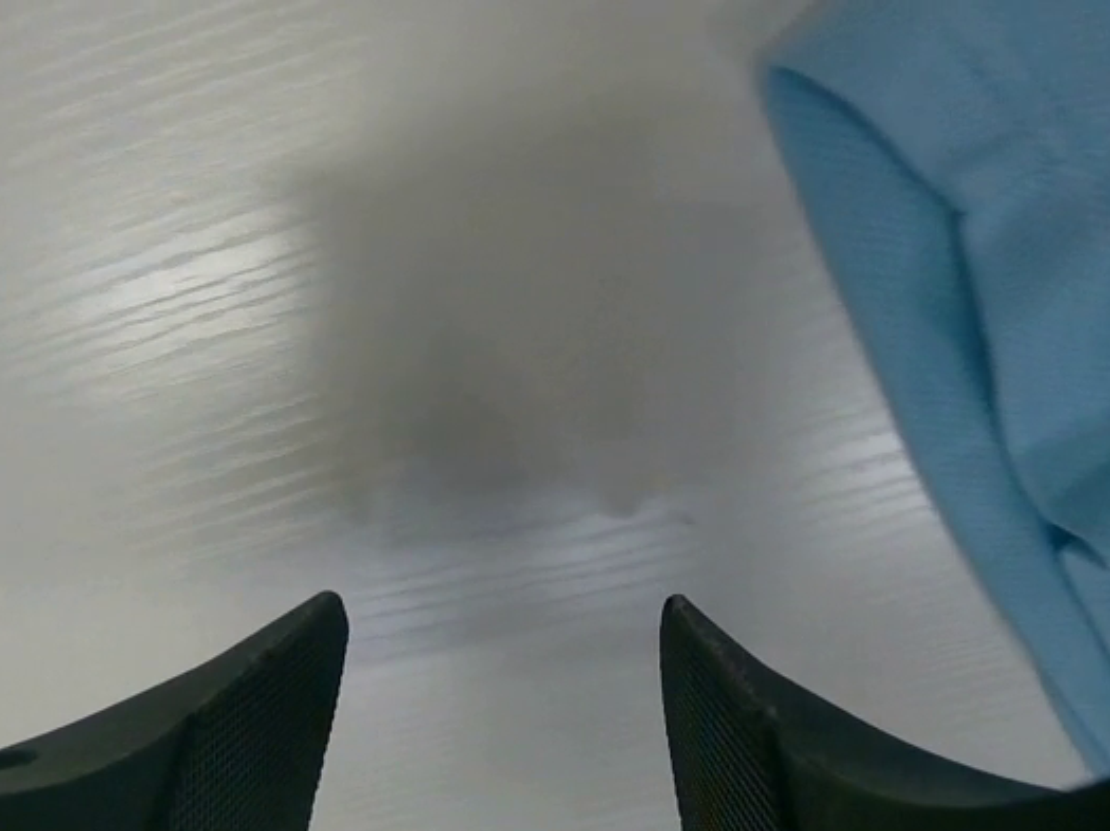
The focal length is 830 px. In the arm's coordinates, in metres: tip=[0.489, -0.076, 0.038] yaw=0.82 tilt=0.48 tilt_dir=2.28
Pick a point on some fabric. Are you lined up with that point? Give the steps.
Fabric: at (999, 157)
Spot straight below the gripper: (498, 556)
Error right in the picture ~ 0.085 m
Error up in the picture ~ 0.076 m
Picture right, in the arm's axes = (cos(yaw), sin(yaw)) = (cos(0.82), sin(0.82)) = (0.682, 0.731)
Picture up, in the arm's axes = (-sin(yaw), cos(yaw)) = (-0.731, 0.682)
Move = error right * picture right + error up * picture up = 0.085 * (0.682, 0.731) + 0.076 * (-0.731, 0.682) = (0.002, 0.114) m
Goal = tip + move = (0.489, -0.076) + (0.002, 0.114) = (0.491, 0.038) m
Distance to move = sqrt(0.002**2 + 0.114**2) = 0.114 m
Lined up (within 0.02 m)? 0.114 >= 0.02, so no
